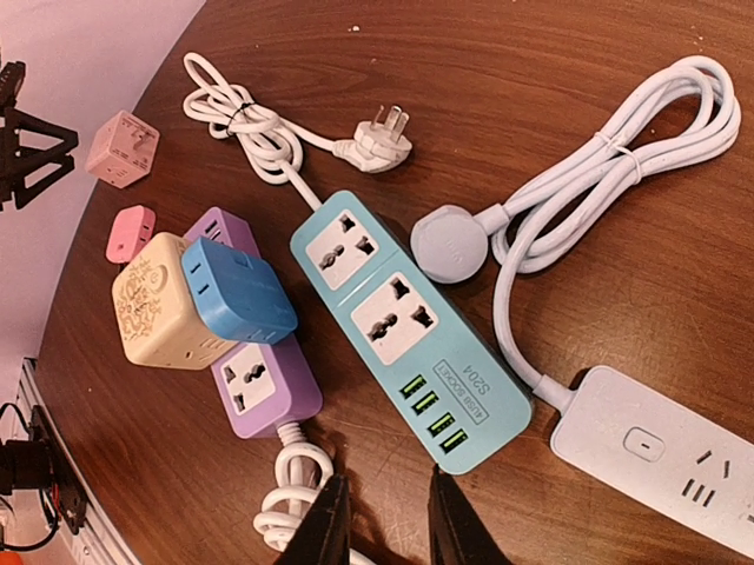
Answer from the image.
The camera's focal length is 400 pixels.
Q: Someone told to hand over the right one of the white plug at pixel (x=378, y=147) and the beige cube at pixel (x=163, y=330), as seen in this photo, gives the white plug at pixel (x=378, y=147). Was that wrong?
A: No
Q: Suppose the white plug at pixel (x=378, y=147) is centered in the frame; which way should the camera turn to center the blue plug at pixel (x=242, y=303) instead, left or right?
A: Left
Q: Which way should a virtual pan shift the view, right or left, so that the blue plug at pixel (x=242, y=303) drifts toward the centre?
A: Left
Q: A scanner reads this picture one horizontal line at a time, beginning with the bottom line. Which of the white plug at pixel (x=378, y=147) or the beige cube at pixel (x=163, y=330) does it reach first?
A: The beige cube
